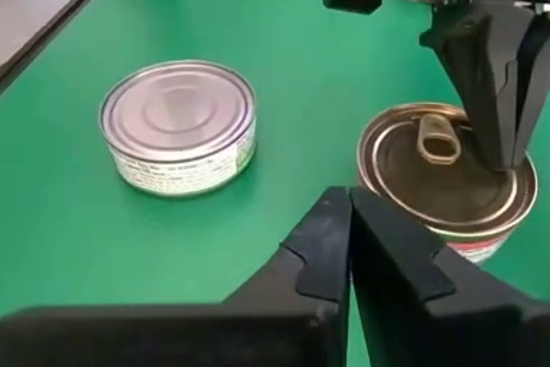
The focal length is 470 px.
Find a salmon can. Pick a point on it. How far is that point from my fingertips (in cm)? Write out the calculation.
Where the fingertips would meet: at (355, 205), depth ≈ 10.9 cm
Salmon can: at (446, 171), depth ≈ 21.6 cm
Forward = object depth - fingertip depth = 21.6 - 10.9 = 10.7 cm
Right of the fingertips ≈ 5.2 cm
Down from the fingertips ≈ 0.3 cm
Total distance = sqrt(forward^2 + right^2 + down^2) = sqrt(10.7^2 + 5.2^2 + 0.3^2) = 11.9 cm
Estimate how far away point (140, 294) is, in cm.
21.8
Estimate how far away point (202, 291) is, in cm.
22.1
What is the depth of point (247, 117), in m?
0.261
